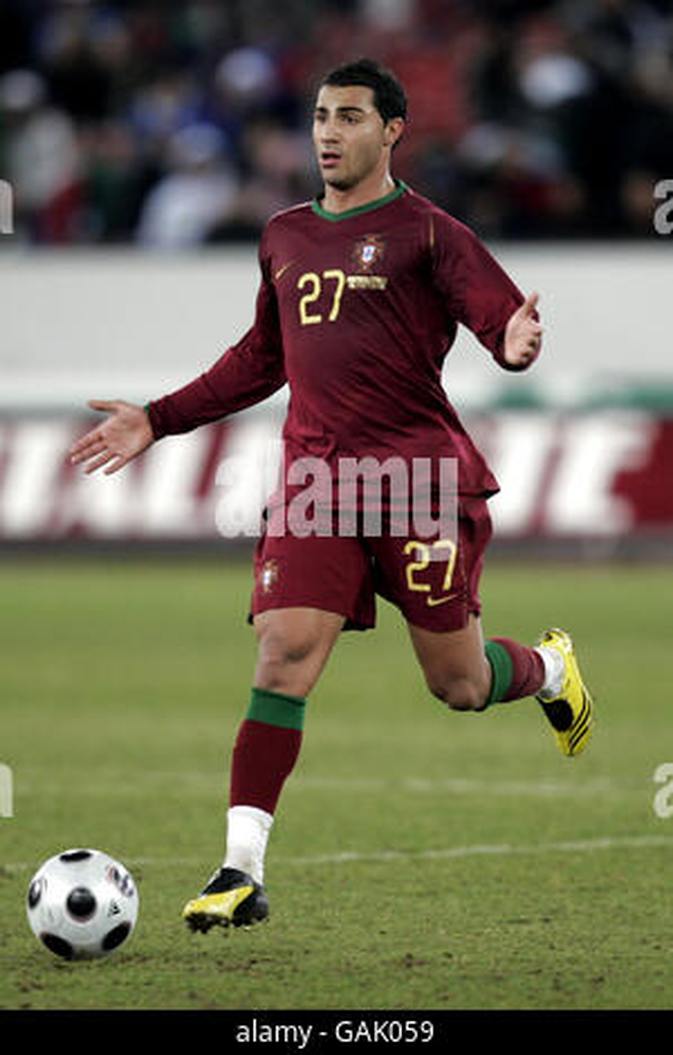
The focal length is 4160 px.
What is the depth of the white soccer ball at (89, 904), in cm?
1099.2
